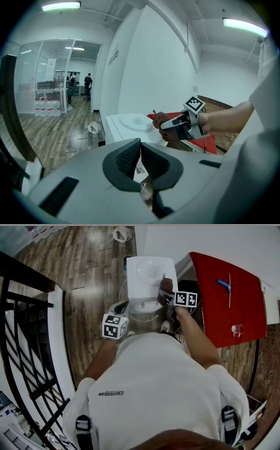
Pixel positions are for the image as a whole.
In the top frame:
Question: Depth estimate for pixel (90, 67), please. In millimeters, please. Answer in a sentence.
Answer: From where the picture was taken, pixel (90, 67) is about 3442 mm away.

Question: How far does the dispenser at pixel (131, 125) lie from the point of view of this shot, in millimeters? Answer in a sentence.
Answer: The camera is separated from the dispenser at pixel (131, 125) by 284 mm.

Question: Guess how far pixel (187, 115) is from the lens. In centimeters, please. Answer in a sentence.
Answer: Relative to the camera, pixel (187, 115) sits at a depth of 21.7 cm.

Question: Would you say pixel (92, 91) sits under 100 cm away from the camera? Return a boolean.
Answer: False

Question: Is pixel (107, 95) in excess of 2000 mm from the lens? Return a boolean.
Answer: False

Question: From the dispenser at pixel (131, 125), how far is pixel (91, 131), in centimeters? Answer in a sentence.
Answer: The segment joining the dispenser at pixel (131, 125) and pixel (91, 131) has a length of 138.2 cm.

